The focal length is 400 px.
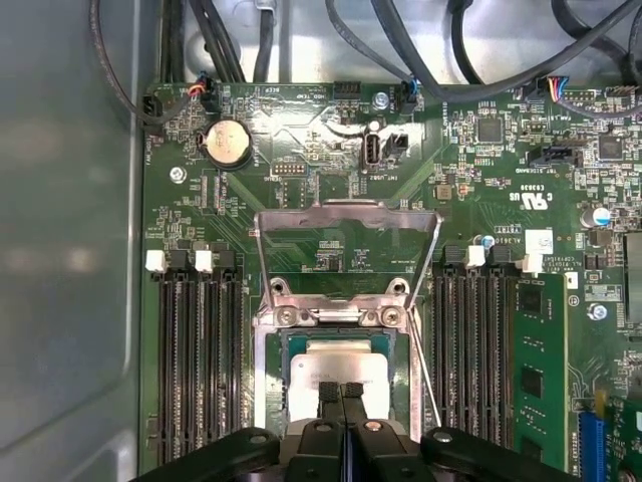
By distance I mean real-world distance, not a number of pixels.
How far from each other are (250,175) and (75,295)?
8.7 centimetres

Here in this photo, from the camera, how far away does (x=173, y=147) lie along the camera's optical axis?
7.28 inches

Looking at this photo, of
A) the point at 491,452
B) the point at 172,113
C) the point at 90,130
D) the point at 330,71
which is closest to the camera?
the point at 491,452

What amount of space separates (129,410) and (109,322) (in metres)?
0.044

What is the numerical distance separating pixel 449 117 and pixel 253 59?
0.103 metres

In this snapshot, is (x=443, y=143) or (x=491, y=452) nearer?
(x=491, y=452)

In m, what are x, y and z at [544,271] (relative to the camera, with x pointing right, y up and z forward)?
(0.105, -0.012, 0.185)

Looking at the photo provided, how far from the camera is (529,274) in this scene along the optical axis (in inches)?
6.56

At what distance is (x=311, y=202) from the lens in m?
0.185

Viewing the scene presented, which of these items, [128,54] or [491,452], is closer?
[491,452]

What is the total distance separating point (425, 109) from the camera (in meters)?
0.188

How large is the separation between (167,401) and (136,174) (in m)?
0.103

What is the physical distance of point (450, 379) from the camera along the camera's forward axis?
17.9 cm

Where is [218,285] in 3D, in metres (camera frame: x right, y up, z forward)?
(-0.045, -0.018, 0.179)

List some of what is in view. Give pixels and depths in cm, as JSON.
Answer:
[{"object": "cpu cover", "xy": [346, 214], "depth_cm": 12.7}, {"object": "coin battery", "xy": [227, 143], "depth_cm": 17.9}]

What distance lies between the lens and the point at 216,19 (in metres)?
0.195

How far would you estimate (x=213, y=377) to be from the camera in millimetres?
178

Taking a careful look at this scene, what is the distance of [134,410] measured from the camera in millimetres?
179
